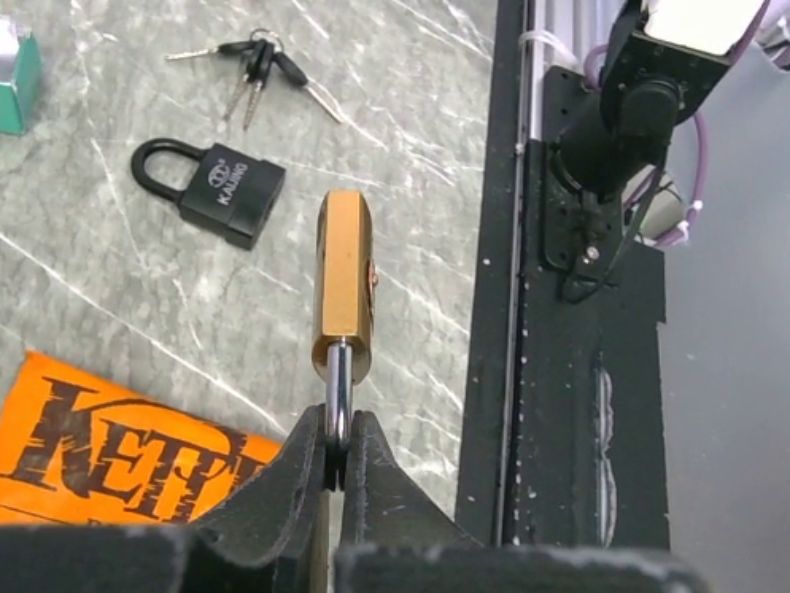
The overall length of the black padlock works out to 9.0 centimeters.
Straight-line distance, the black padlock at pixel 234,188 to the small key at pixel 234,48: 12.6 centimeters.
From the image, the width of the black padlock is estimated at 5.2 centimeters.
